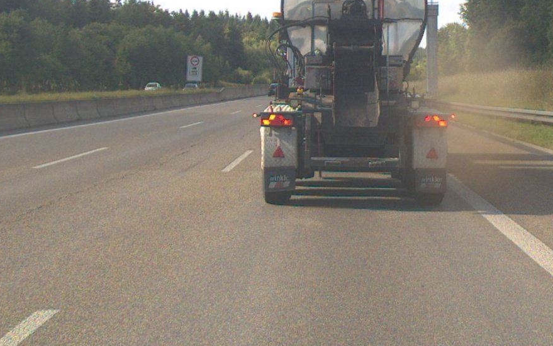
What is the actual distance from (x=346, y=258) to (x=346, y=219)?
9.05ft

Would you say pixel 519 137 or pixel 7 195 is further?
pixel 519 137

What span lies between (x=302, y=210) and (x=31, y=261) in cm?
453

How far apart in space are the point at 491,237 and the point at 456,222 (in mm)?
1373

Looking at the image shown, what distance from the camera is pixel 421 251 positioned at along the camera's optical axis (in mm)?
9673

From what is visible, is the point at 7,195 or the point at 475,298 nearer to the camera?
the point at 475,298

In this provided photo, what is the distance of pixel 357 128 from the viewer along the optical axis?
1284 cm

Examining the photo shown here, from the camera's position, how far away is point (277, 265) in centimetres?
894

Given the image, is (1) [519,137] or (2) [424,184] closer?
(2) [424,184]

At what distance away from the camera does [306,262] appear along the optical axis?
911 cm

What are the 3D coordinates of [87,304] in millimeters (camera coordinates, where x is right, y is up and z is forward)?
(-1322, -868, 7353)

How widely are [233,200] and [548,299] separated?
6.90 m

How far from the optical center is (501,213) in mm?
12495

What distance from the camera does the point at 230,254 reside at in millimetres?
9543

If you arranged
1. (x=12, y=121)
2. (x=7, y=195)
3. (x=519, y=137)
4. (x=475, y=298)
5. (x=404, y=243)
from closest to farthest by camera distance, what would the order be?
1. (x=475, y=298)
2. (x=404, y=243)
3. (x=7, y=195)
4. (x=519, y=137)
5. (x=12, y=121)

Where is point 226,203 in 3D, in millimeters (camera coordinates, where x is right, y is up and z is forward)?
(-644, -368, 13372)

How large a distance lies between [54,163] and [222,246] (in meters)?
10.7

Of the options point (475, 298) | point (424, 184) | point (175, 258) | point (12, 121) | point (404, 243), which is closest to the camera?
point (475, 298)

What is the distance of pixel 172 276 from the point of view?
27.7 feet

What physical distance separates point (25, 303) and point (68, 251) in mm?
2436

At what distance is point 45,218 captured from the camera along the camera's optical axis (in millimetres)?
12080

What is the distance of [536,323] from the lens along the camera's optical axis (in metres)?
6.74

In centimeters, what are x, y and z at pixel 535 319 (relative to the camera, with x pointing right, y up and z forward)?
(172, -93, 674)
